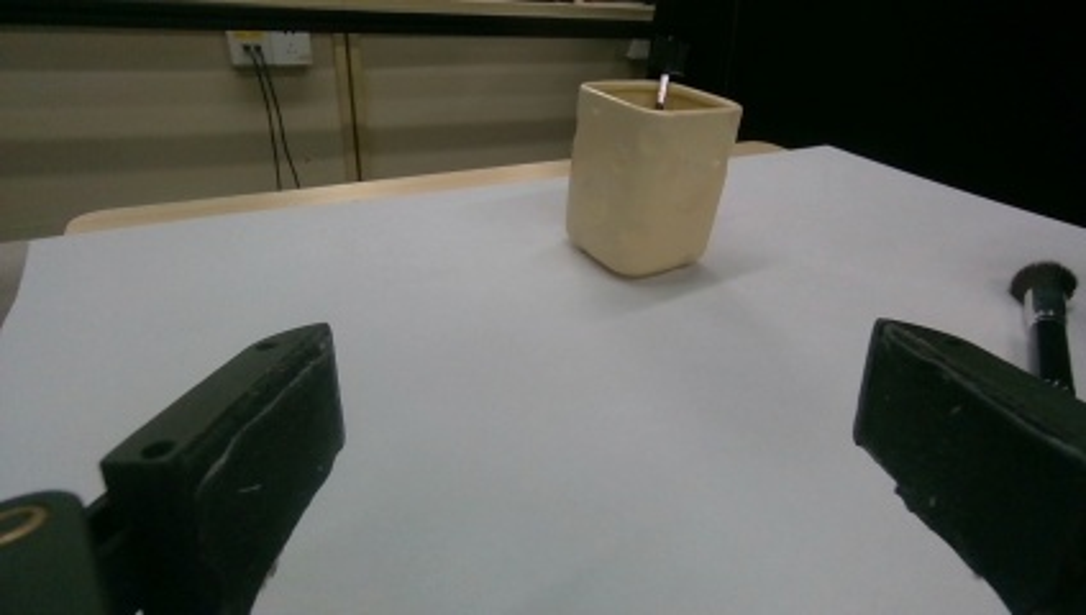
The camera depth at the cup is 31.5 cm.
Measured across, the cup comes to 9.7 cm.
